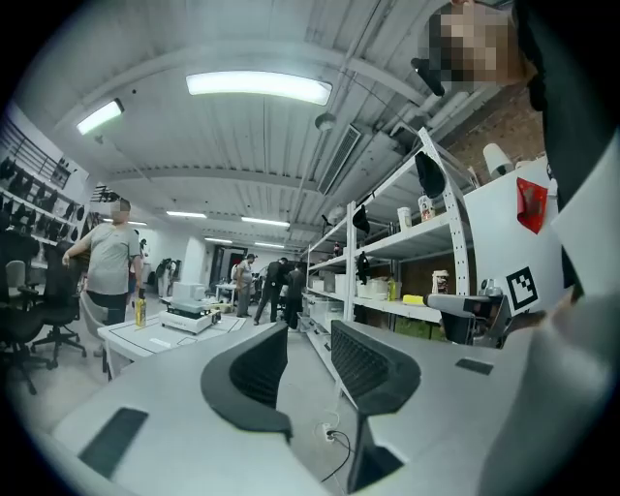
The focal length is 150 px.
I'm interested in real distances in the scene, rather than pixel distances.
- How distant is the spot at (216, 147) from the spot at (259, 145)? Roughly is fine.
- Approximately 2 feet.
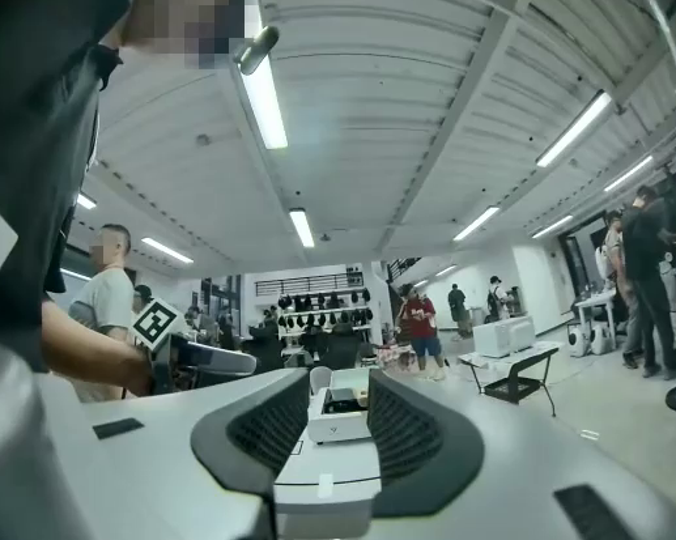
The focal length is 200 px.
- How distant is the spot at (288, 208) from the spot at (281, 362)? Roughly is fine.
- Approximately 7 feet.
